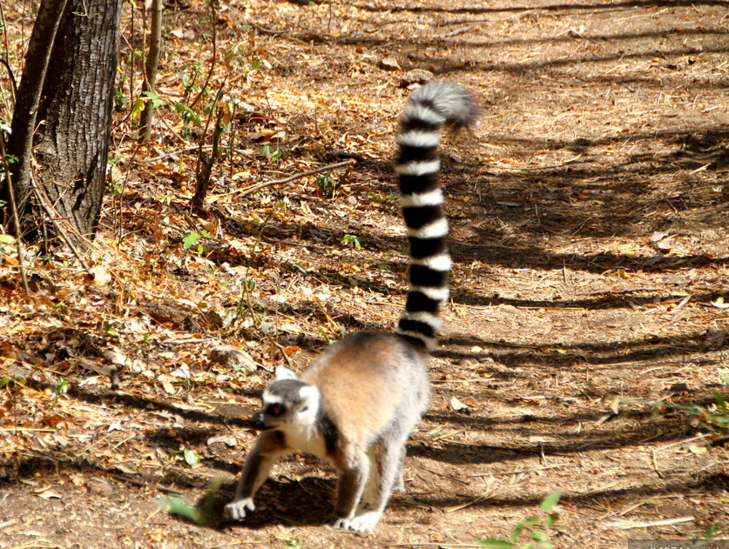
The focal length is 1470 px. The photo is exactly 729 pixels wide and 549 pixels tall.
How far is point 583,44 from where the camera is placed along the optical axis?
2035 centimetres

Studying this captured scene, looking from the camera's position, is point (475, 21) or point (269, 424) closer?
point (269, 424)

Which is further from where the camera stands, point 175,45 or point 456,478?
point 175,45

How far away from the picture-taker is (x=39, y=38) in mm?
8445

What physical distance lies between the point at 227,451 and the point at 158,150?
591 cm

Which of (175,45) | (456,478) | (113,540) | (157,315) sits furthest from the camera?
(175,45)

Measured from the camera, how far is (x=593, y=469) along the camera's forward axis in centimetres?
800

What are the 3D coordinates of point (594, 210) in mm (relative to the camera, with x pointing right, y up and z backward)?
(2208, 611, -14079)

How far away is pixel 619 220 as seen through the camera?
44.9 feet

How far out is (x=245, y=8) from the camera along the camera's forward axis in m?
20.3

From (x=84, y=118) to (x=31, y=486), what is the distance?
12.2 feet

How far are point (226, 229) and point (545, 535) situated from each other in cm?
571

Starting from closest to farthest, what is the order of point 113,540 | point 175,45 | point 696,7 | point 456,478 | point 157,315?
point 113,540 → point 456,478 → point 157,315 → point 175,45 → point 696,7

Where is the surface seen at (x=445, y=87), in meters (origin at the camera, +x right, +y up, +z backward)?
(0.45, 1.03, -8.06)

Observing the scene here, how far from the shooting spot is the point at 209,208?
12224 mm

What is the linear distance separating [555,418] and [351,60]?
10.7m

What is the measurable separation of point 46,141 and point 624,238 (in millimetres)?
5644

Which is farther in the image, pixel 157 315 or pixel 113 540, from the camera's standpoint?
pixel 157 315

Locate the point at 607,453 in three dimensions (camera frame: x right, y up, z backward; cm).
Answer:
(137, -101, -826)

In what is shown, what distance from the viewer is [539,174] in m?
15.2

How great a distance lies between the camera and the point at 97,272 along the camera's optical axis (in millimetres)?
9482

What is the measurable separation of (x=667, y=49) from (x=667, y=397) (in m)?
11.6

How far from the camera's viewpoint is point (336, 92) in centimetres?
1758
